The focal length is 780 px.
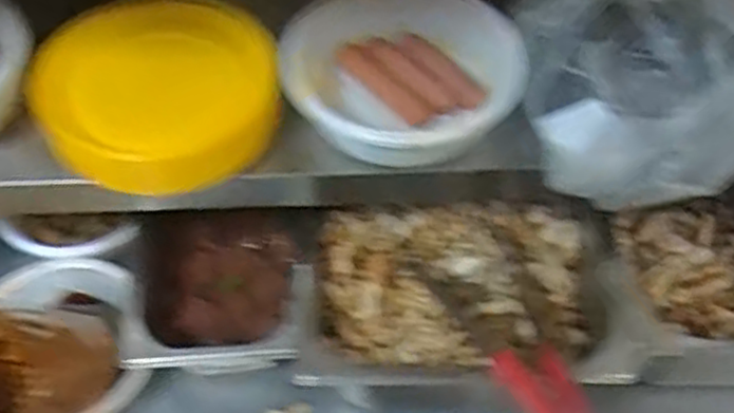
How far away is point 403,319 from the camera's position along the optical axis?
0.686 m

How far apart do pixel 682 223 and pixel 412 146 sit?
38.6 centimetres

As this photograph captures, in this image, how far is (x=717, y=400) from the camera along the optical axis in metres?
0.759

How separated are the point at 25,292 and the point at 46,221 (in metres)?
0.108

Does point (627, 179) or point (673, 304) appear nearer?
point (627, 179)

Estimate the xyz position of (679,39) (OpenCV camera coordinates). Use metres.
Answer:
(0.252, -0.134, 0.626)

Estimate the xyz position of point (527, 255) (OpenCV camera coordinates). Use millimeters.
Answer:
(148, 45, 713)

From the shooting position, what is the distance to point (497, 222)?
28.57 inches

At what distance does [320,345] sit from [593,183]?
0.879 ft

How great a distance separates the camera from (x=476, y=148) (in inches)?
22.84

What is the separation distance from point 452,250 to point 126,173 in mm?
308

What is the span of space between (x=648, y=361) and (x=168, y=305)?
0.444m

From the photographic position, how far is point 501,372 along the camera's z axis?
0.657m

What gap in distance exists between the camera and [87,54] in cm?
59.9

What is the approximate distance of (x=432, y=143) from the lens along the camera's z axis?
561mm

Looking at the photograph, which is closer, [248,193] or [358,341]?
[248,193]

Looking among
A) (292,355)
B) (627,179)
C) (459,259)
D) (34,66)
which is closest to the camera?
(627,179)

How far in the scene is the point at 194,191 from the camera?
577mm

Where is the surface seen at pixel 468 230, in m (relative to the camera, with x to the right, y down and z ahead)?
(0.096, 0.023, 0.736)

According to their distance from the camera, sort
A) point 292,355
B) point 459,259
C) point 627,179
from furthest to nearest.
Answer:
point 459,259 → point 292,355 → point 627,179

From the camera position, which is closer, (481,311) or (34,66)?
(34,66)

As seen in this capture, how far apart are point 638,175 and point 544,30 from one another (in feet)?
0.400

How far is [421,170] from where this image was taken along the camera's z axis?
0.582m
